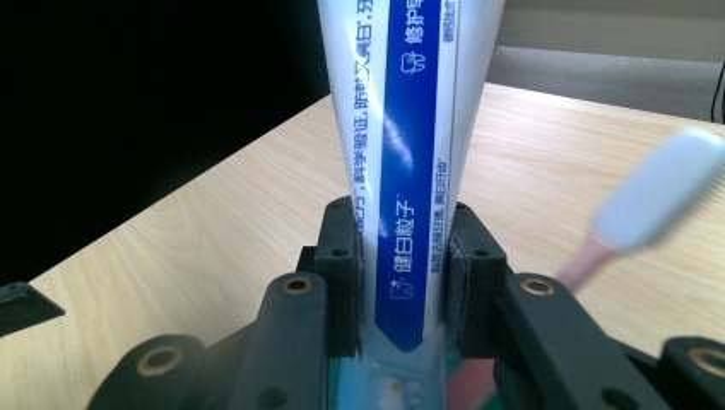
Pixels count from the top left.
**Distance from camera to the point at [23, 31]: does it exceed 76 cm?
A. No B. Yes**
A

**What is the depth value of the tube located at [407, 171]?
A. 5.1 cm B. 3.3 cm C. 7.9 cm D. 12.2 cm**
C

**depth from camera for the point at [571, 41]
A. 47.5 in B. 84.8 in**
A

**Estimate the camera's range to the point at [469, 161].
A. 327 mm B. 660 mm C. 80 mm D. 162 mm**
A

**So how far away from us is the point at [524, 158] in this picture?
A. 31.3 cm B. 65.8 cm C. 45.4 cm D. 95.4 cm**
A

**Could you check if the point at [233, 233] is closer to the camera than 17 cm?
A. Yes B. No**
B

